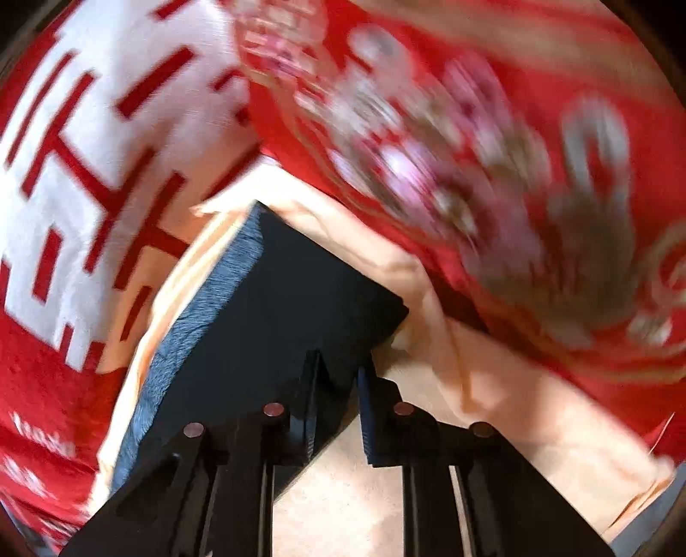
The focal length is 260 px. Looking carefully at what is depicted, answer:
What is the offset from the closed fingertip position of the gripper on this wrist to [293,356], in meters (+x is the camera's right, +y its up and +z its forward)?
(-0.027, -0.003, 0.027)

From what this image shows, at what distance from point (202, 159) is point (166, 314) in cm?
15.3

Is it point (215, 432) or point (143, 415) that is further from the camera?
point (143, 415)

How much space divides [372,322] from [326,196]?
103 mm

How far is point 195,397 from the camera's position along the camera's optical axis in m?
0.179

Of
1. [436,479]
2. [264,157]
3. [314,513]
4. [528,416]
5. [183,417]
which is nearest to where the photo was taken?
[436,479]

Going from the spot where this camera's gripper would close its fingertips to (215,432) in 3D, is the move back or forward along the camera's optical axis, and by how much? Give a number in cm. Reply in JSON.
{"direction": "back", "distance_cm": 6.2}

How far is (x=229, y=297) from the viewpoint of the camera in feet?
0.592

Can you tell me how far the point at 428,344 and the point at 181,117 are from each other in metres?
0.242

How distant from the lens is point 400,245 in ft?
0.484

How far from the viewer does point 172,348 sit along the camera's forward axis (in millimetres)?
193

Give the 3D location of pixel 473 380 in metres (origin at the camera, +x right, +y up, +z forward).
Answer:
(0.070, -0.046, 0.118)

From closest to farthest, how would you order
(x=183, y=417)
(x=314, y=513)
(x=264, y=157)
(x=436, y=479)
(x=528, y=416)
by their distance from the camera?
(x=436, y=479)
(x=528, y=416)
(x=314, y=513)
(x=183, y=417)
(x=264, y=157)

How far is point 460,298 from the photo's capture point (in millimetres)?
129

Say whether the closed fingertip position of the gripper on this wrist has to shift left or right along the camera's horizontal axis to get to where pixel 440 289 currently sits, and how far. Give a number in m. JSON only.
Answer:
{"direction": "right", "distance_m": 0.055}

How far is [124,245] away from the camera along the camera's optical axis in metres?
0.177

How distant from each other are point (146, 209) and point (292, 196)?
0.131m

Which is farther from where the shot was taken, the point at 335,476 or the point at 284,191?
the point at 284,191

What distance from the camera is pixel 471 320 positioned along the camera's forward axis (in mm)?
125

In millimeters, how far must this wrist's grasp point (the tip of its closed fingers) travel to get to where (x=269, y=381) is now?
59

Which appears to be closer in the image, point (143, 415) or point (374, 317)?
point (374, 317)

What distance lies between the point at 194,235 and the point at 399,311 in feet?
0.713

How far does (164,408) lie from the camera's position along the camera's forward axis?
188mm

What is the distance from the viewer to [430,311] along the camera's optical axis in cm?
13.5

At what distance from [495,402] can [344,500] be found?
112 millimetres

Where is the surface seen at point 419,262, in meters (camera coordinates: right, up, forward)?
(0.046, 0.017, 0.141)

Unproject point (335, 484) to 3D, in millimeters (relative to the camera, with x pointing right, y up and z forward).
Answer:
(-1, -125, 138)
